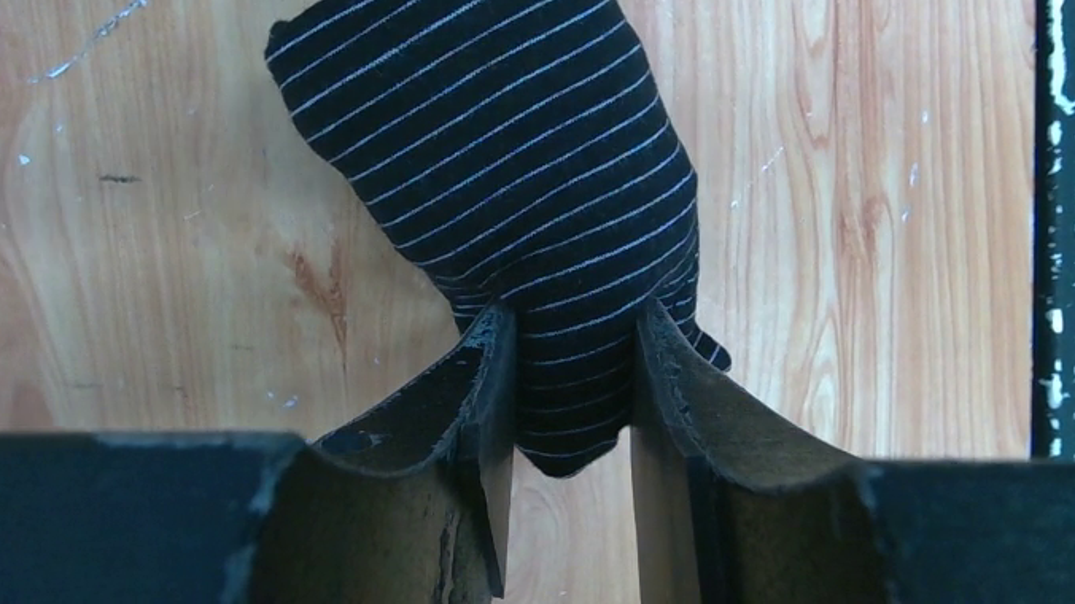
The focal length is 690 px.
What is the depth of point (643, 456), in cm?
11.1
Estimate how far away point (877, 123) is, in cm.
18.9
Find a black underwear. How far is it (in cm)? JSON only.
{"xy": [487, 112], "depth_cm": 12.2}
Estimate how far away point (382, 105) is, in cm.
11.9
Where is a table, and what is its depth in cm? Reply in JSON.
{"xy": [104, 159], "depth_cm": 14.1}
